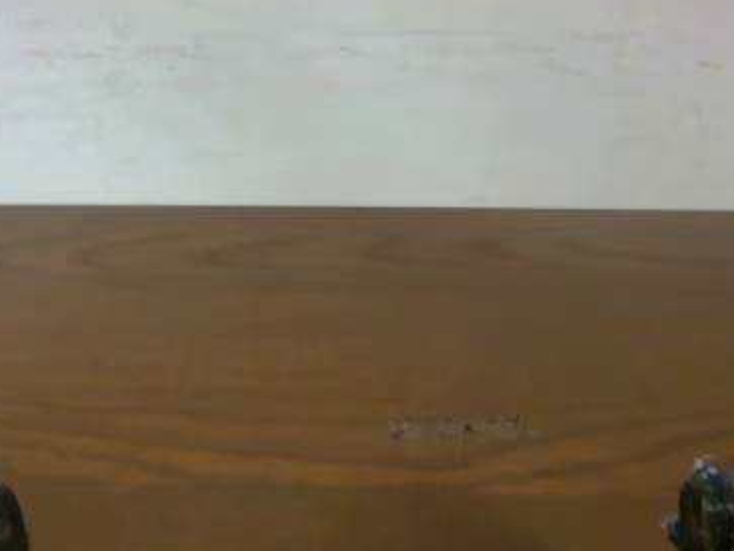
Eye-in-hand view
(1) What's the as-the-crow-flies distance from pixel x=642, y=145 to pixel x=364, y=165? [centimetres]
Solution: 23.4
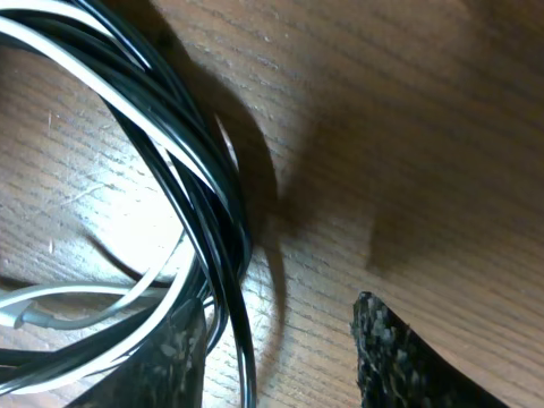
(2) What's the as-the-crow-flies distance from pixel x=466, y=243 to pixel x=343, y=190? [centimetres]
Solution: 3.8
